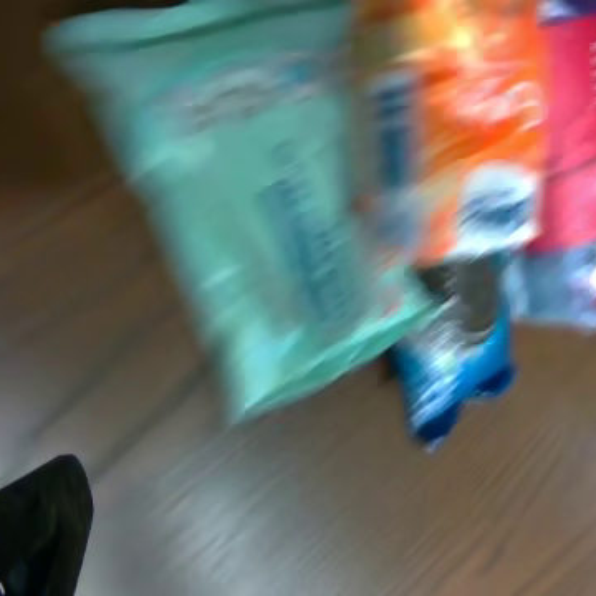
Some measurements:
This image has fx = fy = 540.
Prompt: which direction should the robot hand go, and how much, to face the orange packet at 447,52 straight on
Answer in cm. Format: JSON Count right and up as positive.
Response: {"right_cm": 2.7, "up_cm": 7.1}

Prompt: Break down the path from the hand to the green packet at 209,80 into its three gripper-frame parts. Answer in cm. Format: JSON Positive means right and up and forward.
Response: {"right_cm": -3.7, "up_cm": 6.4, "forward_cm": 8.1}

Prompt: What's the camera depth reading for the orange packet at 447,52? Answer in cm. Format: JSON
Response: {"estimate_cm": 14.7}

